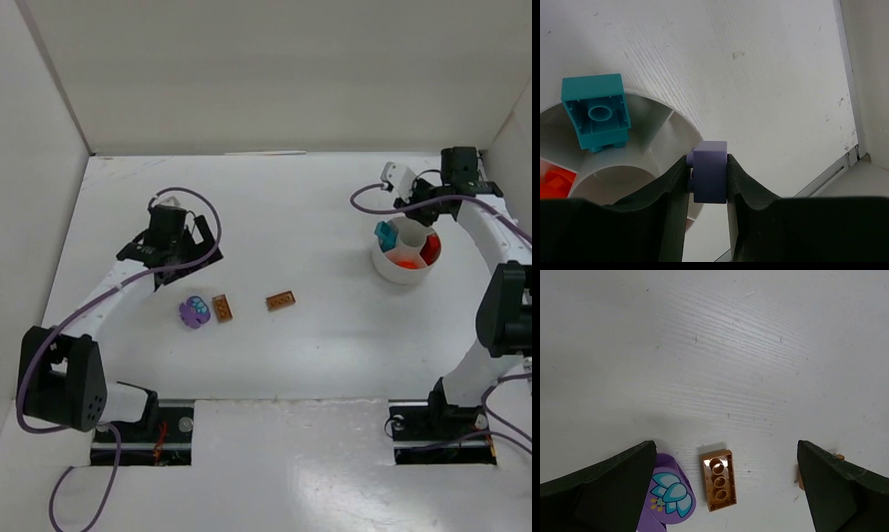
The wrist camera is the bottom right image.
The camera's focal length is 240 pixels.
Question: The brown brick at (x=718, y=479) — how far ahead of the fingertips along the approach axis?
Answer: 2.9 cm

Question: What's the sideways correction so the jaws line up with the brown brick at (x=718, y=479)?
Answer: left: 1.1 cm

